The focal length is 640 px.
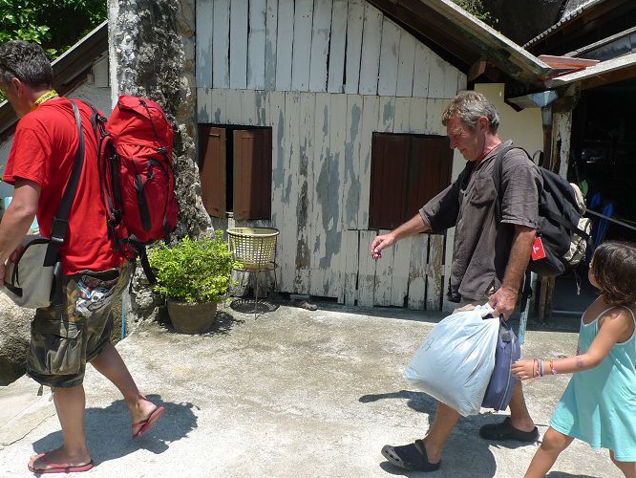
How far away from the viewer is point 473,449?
3.85 m

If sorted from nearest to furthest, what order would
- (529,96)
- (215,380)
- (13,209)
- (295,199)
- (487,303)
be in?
(13,209)
(487,303)
(215,380)
(529,96)
(295,199)

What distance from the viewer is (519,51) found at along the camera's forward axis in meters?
5.14

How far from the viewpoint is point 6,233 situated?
286cm

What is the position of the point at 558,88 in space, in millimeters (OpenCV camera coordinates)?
(2156, -1351, 5885)

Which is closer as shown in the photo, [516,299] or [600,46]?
[516,299]

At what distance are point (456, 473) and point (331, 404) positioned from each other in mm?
1097

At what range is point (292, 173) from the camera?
6.63 m

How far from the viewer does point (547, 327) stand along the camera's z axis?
6376mm

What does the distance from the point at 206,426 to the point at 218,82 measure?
12.7 feet

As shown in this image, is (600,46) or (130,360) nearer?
(130,360)

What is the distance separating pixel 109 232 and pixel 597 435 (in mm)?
2567

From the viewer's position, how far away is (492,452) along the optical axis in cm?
382

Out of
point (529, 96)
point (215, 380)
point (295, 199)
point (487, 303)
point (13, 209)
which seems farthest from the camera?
point (295, 199)

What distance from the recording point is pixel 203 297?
18.4ft

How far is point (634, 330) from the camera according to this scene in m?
3.04

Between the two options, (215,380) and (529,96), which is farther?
(529,96)

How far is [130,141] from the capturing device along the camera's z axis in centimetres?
335

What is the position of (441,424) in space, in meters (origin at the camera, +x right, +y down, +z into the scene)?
(0.67, 1.01, 3.47)

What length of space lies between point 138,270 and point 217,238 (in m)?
0.79

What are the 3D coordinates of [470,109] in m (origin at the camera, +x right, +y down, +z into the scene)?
(0.80, -0.68, 3.42)

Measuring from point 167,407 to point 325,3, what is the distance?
420 cm

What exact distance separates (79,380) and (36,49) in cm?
167
